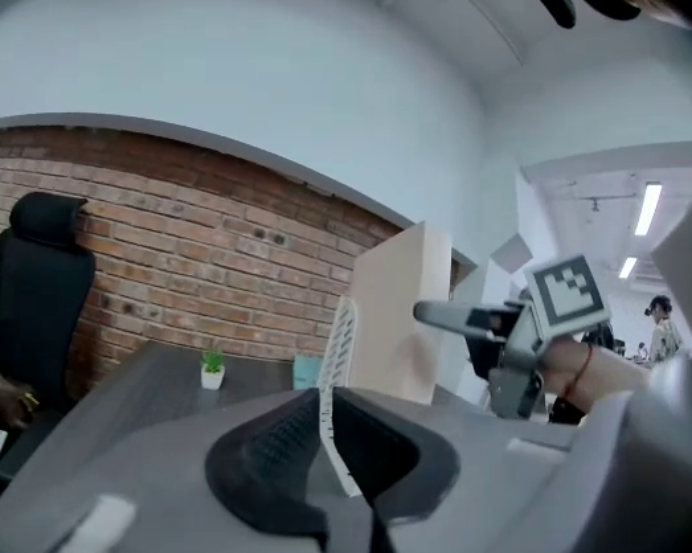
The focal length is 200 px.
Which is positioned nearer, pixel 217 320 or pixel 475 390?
pixel 217 320

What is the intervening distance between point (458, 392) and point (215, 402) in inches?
46.86

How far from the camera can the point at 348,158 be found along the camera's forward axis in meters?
0.65

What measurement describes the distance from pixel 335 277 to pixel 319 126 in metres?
0.55

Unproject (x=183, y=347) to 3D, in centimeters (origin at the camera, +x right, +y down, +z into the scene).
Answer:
(-53.4, 22.8, 51.0)

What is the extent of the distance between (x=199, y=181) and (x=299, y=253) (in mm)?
432

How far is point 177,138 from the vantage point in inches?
17.22

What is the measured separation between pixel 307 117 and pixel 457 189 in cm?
80.9

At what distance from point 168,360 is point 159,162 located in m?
0.65

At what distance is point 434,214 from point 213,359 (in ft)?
3.22

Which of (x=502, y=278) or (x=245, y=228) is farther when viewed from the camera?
(x=502, y=278)

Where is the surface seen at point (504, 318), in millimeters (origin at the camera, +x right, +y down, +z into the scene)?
(147, 36, 158)

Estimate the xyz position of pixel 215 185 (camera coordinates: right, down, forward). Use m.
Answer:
(-0.430, -0.313, 0.562)

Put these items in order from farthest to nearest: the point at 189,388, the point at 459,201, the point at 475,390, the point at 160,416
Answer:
the point at 475,390, the point at 459,201, the point at 189,388, the point at 160,416

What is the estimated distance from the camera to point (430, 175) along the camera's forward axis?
0.85m

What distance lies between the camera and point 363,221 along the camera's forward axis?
84.5 cm

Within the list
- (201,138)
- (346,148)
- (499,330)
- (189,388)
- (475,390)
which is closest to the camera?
(499,330)

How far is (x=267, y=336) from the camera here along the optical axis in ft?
2.17

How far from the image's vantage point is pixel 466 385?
1.00 m

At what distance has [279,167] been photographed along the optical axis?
1.946ft

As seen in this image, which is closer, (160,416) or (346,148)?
(160,416)

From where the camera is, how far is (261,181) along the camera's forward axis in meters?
0.64

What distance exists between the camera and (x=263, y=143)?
51.0cm
